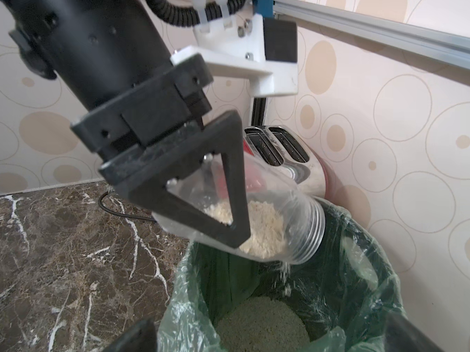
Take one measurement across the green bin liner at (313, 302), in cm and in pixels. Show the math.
Actual span ≈ 19.5 cm
Opposite edges: (169, 302), (401, 302)
Apparent span = 401 - 169 = 232 px
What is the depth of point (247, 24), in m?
0.151
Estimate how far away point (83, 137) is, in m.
0.098
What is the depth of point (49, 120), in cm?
54.2
